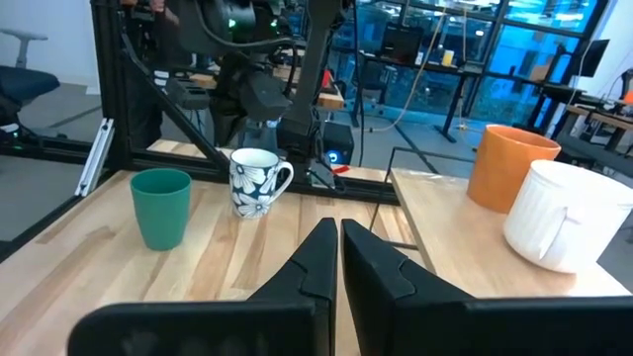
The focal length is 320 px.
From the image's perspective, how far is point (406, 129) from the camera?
15.115 feet

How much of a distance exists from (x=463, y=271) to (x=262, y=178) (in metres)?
0.336

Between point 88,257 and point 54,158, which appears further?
point 54,158

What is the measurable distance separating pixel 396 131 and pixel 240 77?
4336 mm

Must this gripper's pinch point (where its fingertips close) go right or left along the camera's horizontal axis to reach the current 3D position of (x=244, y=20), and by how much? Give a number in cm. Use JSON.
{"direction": "left", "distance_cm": 8.5}

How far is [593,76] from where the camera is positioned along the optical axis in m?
3.374

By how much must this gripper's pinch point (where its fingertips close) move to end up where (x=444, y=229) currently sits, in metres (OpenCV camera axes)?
(0.134, 0.042, 0.249)

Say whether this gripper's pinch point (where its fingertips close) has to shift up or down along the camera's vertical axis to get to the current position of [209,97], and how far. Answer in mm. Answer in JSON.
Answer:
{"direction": "up", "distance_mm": 114}

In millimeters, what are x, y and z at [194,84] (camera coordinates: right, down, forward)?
(-149, -112, 395)

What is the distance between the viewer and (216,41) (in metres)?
0.345

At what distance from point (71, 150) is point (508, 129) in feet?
2.613

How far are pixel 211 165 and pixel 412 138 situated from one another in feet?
12.788

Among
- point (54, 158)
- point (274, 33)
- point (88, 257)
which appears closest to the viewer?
point (274, 33)

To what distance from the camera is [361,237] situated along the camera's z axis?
8.8 centimetres

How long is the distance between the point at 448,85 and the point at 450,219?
4.665 meters

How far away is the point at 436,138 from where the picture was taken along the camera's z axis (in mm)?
4424

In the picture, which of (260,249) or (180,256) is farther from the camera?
(260,249)

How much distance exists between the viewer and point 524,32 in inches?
169.66

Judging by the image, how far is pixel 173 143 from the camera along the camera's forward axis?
808mm

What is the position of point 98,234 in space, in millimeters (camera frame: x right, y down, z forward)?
(-320, 87, 471)

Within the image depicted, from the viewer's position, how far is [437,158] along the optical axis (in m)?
3.708

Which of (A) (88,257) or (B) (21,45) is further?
(B) (21,45)

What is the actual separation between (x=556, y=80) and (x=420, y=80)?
157.7 cm

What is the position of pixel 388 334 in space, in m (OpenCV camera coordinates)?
(0.015, 0.032, 0.064)

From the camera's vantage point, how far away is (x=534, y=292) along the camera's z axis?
0.285 meters

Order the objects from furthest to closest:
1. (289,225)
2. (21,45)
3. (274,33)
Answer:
(21,45)
(289,225)
(274,33)

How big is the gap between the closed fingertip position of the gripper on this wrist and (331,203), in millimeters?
563
